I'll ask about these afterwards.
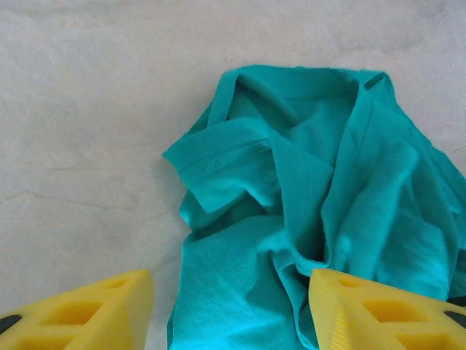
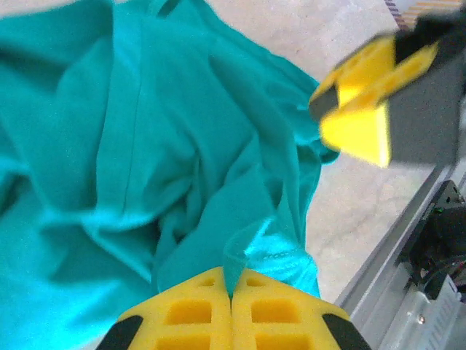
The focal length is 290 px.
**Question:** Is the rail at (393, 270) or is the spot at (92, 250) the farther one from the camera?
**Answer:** The rail at (393, 270) is deeper.

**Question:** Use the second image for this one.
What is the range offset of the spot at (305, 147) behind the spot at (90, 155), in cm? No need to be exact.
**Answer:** Estimated 11 cm.

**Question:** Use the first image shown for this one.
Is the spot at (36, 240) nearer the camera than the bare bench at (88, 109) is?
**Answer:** yes

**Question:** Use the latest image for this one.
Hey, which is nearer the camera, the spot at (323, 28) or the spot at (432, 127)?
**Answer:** The spot at (432, 127), I think.

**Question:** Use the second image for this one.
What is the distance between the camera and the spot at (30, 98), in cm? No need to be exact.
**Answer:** Maybe 12 cm.

